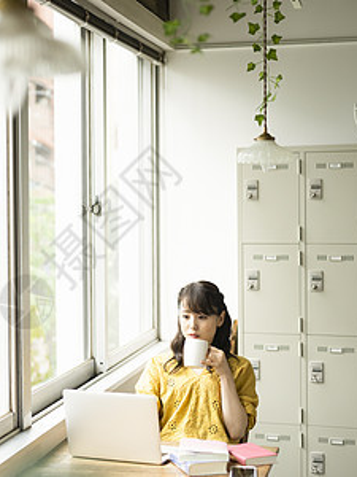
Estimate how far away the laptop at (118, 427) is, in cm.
275.2
